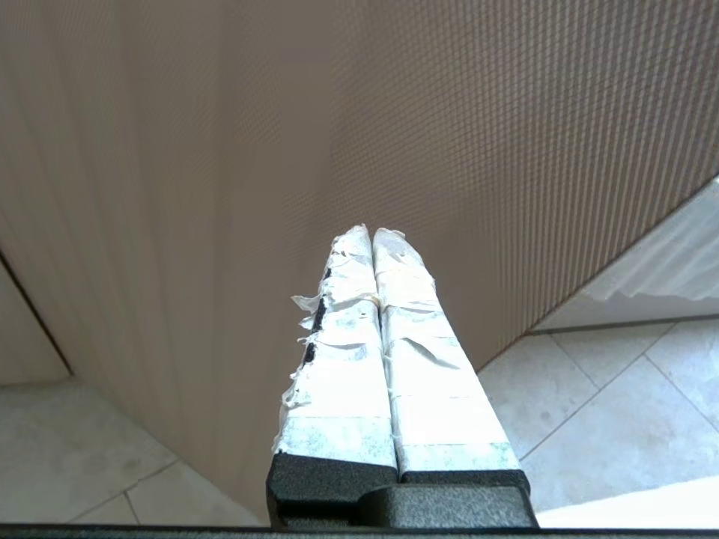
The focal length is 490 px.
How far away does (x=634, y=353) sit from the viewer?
1.18 metres

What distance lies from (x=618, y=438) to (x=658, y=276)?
359 mm

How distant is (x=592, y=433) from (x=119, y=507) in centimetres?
91.0

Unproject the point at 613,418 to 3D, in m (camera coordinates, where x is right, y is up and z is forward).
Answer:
(0.542, -0.318, 1.064)

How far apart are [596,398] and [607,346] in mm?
146

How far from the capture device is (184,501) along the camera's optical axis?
30.10 inches

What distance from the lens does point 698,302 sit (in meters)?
1.16

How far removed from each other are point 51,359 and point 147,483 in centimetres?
25.1

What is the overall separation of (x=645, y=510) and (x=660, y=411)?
0.779 feet

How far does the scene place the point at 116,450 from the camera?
776 mm

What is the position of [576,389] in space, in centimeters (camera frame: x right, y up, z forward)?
(47.0, -26.2, 108.1)

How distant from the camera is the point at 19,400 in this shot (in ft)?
2.54

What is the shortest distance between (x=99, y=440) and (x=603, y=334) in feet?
3.60

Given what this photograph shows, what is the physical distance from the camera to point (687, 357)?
121.4 centimetres

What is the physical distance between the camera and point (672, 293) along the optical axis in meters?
1.02

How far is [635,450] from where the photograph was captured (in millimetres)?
1034

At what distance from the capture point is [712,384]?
118.7 cm

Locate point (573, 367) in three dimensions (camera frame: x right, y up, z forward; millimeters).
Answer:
(476, -218, 1111)
